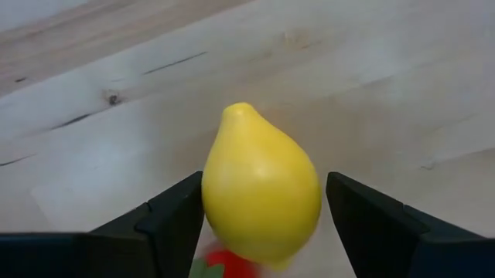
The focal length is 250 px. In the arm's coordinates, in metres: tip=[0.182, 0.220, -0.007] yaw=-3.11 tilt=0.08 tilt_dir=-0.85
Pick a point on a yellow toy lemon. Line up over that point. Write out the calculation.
Yellow toy lemon: at (261, 194)
Going straight down, the gripper lands at: (272, 184)
Gap right in the picture ≈ -0.005 m
Gap up in the picture ≈ 0.008 m (measured in the arm's xy plane; from this camera angle, the point appears below the landing spot)
Picture right, in the arm's axes = (cos(yaw), sin(yaw)) = (cos(-3.11), sin(-3.11)) = (-1.000, -0.032)
Picture up, in the arm's axes = (-sin(yaw), cos(yaw)) = (0.032, -1.000)
Move = gap right × picture right + gap up × picture up = -0.005 × (-1.000, -0.032) + 0.008 × (0.032, -1.000) = (0.005, -0.008) m
New position = tip + move = (0.182, 0.220) + (0.005, -0.008) = (0.187, 0.212) m
Distance to move = √(0.005² + (-0.008)²) = 0.009 m
Lined up before moving (within 0.02 m)? 0.009 < 0.02, so yes
